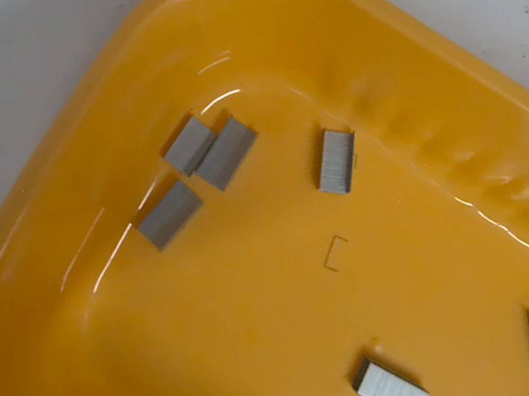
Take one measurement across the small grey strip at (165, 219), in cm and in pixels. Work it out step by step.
True size: about 2.4 cm
Edge pixels: (148, 238), (191, 191)
Apparent size = sqrt((191 - 148)^2 + (238 - 191)^2) = 64 px
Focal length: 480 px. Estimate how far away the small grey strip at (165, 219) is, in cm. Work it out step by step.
Distance = focal length * true size / apparent size = 480 * 2.4 / 64 = 18.0 cm
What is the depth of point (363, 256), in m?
0.193
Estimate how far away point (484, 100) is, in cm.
14.4
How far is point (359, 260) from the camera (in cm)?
19.3
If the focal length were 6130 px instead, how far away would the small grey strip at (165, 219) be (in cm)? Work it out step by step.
Distance = focal length * true size / apparent size = 6130 * 2.4 / 64 = 229.9 cm
